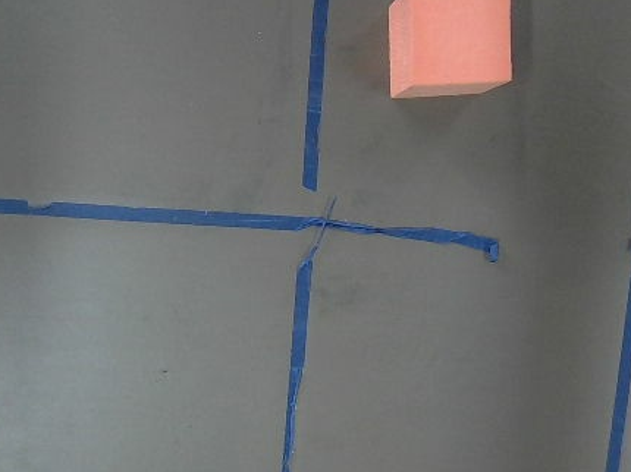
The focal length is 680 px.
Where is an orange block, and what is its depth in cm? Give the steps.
Location: (451, 22)
Opposite edges: (389, 39), (509, 35)
Size in the image = √((509 - 389)² + (39 - 35)²) = 120 px
True size ≈ 7.7 cm
Depth = focal length · true size / size in the image = 680 · 7.7 / 120 = 43.6 cm
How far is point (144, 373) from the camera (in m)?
0.47
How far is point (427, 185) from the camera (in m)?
0.47
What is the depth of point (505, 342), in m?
0.48
